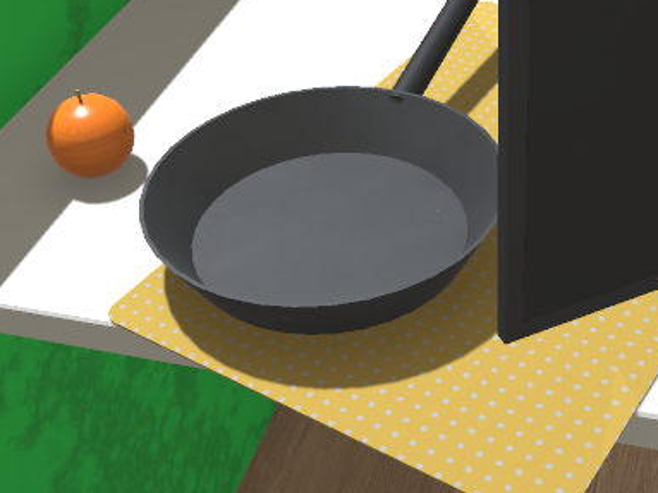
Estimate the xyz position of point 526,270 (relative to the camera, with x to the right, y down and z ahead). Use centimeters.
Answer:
(8.9, 1.1, 47.2)

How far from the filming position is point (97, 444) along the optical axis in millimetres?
1136

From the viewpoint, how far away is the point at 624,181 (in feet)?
1.515

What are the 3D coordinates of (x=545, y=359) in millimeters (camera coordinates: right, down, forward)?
(125, 65, 603)

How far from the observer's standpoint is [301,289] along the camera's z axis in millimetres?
665

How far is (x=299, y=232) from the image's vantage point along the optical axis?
71.0 centimetres

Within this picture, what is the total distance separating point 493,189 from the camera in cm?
67.6

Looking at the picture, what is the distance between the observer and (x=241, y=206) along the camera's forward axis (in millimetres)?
739

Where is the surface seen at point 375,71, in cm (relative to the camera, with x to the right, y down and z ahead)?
(3.9, -14.7, 87.8)

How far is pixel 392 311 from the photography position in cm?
62.4

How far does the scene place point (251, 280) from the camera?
67.6 centimetres

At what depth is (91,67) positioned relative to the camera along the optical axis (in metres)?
0.930
